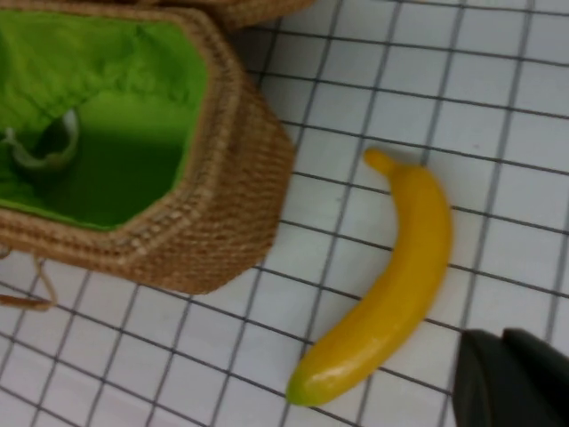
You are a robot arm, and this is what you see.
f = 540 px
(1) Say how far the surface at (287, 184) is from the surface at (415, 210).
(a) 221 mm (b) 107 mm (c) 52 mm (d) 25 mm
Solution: (b) 107 mm
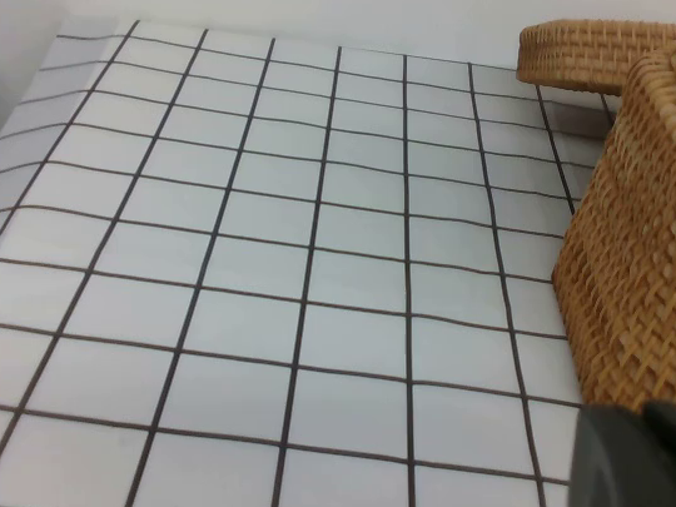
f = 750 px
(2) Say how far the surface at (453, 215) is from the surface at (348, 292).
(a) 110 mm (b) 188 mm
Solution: (a) 110 mm
